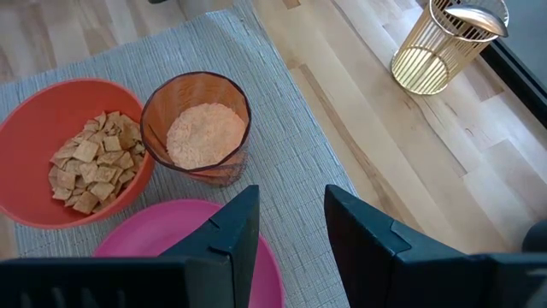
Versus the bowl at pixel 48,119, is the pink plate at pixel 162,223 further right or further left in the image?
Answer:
Right.
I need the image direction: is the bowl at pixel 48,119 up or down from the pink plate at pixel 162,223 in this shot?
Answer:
Up.
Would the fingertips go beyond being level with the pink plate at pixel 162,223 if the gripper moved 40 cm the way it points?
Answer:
Yes.
